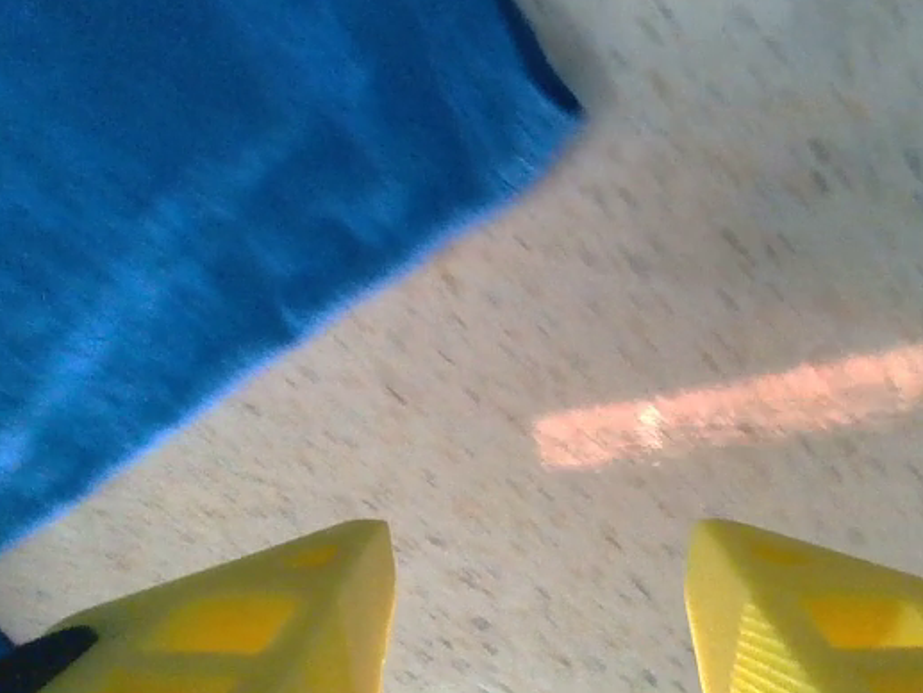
Input: Does the blue fabric near (247, 77) appear on the right-hand side relative to the gripper?
Output: No.
Input: Advance the TCP 5.8 cm along its approach direction: would it remain short of the blue fabric near (247, 77)?
Output: Yes.
